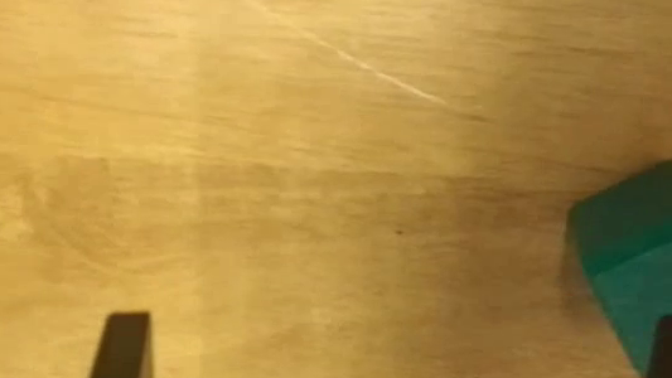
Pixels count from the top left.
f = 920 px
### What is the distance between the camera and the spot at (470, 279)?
Approximately 249 mm

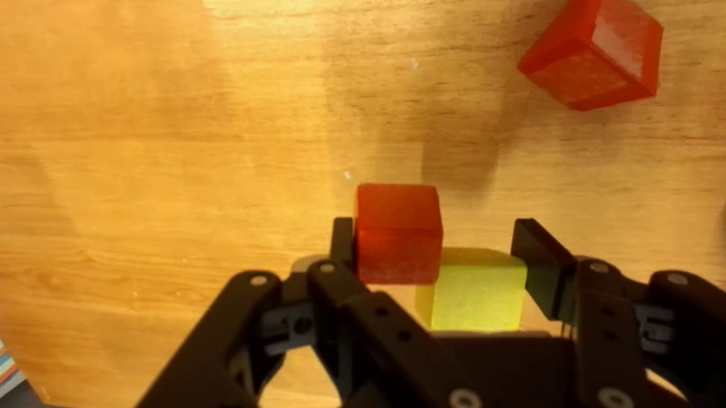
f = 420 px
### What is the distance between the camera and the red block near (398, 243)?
Approximately 143 mm

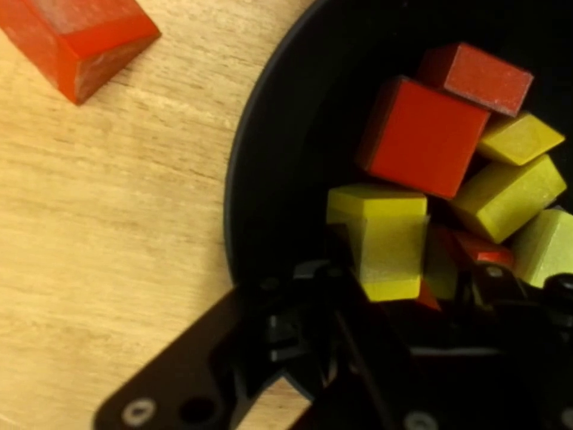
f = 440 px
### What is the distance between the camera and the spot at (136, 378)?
Approximately 87 mm

